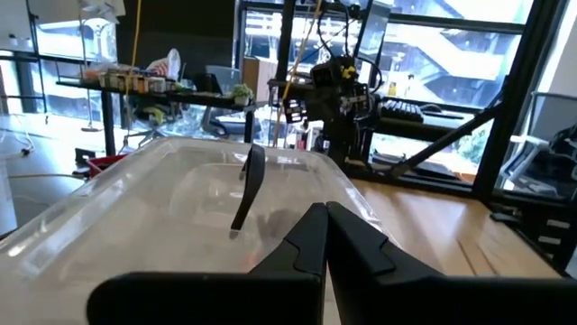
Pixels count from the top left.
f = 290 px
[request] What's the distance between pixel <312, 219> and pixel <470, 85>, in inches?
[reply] 135.3
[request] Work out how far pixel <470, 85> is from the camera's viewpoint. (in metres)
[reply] 2.902
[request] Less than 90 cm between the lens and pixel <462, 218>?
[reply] yes
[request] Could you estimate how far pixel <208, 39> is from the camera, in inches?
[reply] 130.4
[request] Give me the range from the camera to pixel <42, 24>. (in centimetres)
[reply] 367.9
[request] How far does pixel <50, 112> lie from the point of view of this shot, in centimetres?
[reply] 397.8
